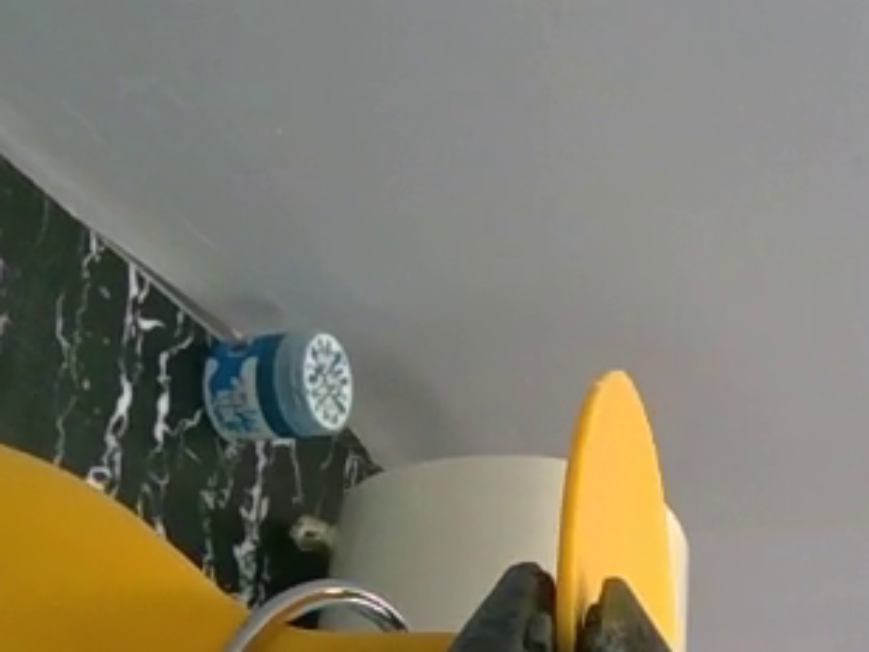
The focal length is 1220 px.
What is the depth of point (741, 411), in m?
0.84
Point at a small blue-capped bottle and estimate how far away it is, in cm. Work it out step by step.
Location: (271, 375)
Opposite edges: (205, 390), (351, 382)
Size in pixels = sqrt((351 - 205)**2 + (390 - 382)**2) = 146 px
Physical size ~ 8.6 cm
Depth = focal length * physical size / size in pixels = 1220 * 8.6 / 146 = 71.9 cm
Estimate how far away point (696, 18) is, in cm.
52.8
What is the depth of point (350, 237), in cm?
68.2
